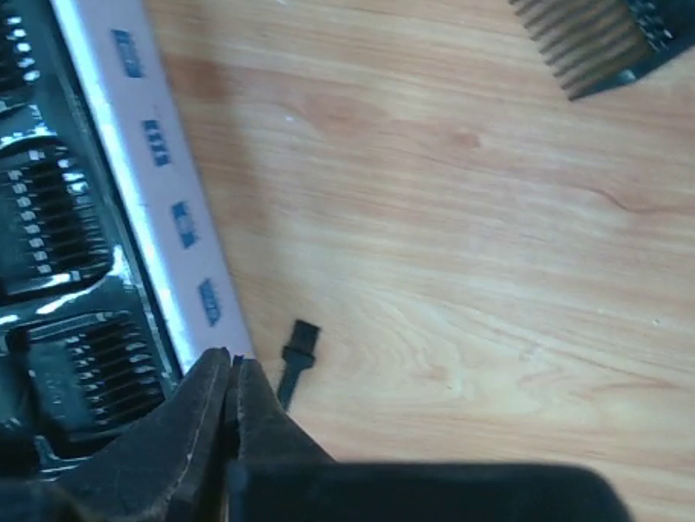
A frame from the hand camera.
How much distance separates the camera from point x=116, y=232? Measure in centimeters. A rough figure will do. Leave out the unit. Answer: 20
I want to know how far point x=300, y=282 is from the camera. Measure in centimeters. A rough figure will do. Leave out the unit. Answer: 26
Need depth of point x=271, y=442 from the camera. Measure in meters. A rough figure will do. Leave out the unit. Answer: 0.09
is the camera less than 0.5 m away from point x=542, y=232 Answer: yes
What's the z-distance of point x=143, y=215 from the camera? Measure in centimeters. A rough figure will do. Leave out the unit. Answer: 20
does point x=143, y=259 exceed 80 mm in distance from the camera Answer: yes
